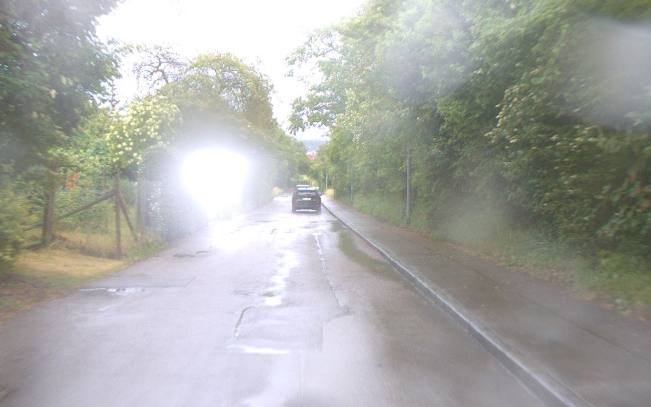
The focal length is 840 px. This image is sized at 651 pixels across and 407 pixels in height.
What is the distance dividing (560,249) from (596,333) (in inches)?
196

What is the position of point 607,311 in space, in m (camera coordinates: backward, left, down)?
(-8.82, -2.95, 1.08)

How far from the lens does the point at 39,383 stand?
6349mm

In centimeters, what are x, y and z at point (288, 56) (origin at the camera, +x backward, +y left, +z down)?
(-3425, 152, -575)

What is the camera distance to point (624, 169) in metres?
10.3

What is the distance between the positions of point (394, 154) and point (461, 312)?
20.4 metres

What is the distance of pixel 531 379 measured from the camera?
671 centimetres

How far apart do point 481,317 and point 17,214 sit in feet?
18.8

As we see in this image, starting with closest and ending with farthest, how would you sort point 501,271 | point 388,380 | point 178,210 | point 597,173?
point 388,380 < point 597,173 < point 501,271 < point 178,210

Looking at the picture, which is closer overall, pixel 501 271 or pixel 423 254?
pixel 501 271

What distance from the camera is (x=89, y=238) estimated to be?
1587 cm

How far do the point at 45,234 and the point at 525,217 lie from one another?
8861 millimetres

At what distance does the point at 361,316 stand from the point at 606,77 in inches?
150

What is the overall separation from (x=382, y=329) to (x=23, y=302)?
436 centimetres

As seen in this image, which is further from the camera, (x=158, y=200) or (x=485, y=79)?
(x=158, y=200)

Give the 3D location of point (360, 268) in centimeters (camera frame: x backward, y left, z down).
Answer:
(-1535, -64, 113)

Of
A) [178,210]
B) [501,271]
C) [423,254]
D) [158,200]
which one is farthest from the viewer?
[178,210]

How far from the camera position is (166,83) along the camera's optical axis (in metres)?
49.3

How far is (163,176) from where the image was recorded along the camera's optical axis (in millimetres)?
20580

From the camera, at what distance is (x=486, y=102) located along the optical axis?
13.1 metres

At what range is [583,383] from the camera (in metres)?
5.92

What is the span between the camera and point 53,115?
11.8 meters

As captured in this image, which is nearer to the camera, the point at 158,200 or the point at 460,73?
the point at 460,73
